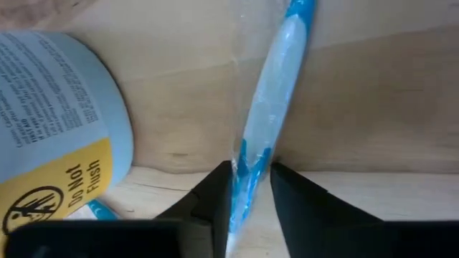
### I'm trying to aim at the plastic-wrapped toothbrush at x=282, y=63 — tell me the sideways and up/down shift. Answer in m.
right by 0.008m / up by 0.050m

